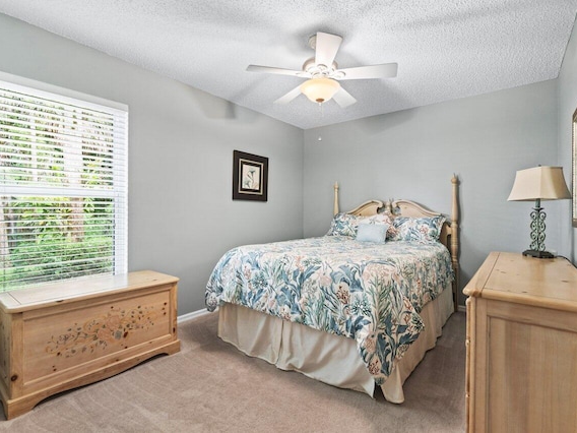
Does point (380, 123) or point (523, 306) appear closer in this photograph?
point (523, 306)

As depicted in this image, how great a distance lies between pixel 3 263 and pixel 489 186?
448cm

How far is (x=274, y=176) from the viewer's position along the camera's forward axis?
4477mm

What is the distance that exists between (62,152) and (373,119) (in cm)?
362

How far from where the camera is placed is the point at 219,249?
12.0 feet

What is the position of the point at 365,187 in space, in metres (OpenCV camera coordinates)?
(1.08, -0.41, 4.40)

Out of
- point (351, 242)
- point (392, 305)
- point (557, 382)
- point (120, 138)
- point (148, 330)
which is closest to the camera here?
point (557, 382)

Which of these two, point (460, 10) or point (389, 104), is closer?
point (460, 10)

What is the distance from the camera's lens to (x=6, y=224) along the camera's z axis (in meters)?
2.12

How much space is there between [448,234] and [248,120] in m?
2.81

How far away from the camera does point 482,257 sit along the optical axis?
353 cm

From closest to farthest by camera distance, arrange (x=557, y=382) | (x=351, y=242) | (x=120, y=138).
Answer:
(x=557, y=382) → (x=120, y=138) → (x=351, y=242)

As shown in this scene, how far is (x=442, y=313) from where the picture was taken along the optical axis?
10.0ft

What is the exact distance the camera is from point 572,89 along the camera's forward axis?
7.63 ft

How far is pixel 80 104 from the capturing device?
249 cm

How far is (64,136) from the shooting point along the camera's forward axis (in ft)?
7.90

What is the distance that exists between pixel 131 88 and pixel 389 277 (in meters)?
2.74

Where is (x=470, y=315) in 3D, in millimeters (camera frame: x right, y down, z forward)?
(747, 406, 1289)

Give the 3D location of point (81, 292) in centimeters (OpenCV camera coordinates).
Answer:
(-139, 51, 205)

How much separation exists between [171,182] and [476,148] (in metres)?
3.39

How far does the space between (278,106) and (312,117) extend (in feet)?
2.17

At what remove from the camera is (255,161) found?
4.12 m

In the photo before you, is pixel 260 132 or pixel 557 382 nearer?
pixel 557 382
